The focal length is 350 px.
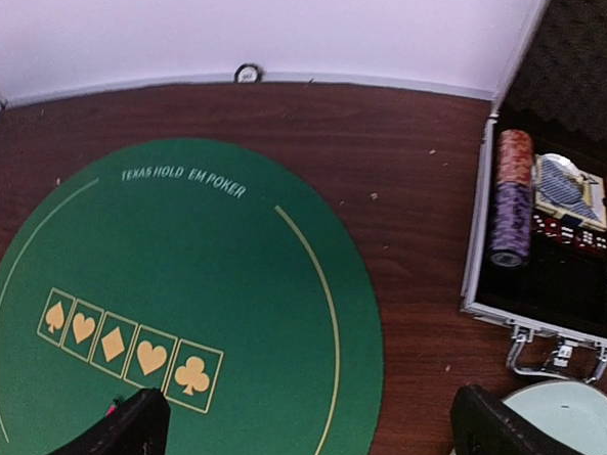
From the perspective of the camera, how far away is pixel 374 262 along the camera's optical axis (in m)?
0.300

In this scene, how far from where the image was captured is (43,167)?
16.28 inches

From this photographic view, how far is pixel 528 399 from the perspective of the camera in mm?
211

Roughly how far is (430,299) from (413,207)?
0.297 ft

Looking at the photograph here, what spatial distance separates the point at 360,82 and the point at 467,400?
391mm

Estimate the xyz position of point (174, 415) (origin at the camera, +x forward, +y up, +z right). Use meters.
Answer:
(0.253, -0.161, -0.110)

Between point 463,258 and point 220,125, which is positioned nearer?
point 463,258

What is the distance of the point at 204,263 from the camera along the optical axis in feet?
1.033

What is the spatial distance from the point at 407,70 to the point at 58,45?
53.3 centimetres

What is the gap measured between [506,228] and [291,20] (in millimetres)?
314

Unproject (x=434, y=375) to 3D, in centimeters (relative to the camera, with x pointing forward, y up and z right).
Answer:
(25.1, -12.0, 10.6)

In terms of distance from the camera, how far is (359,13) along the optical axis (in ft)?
1.067

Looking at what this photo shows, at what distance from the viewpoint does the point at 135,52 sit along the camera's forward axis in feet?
1.379

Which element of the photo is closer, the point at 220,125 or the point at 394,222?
the point at 394,222

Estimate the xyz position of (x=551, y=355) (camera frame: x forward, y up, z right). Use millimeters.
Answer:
(228, -108, 210)

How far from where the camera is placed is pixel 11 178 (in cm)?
41.7

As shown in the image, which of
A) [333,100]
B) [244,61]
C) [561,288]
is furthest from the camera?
[244,61]

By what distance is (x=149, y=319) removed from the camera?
294 millimetres

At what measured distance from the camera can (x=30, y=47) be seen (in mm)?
412

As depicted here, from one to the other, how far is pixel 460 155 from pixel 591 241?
167 mm

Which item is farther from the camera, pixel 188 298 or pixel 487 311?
pixel 188 298

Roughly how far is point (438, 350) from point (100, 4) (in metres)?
0.556

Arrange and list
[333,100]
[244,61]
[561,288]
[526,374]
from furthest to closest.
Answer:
[244,61], [333,100], [561,288], [526,374]
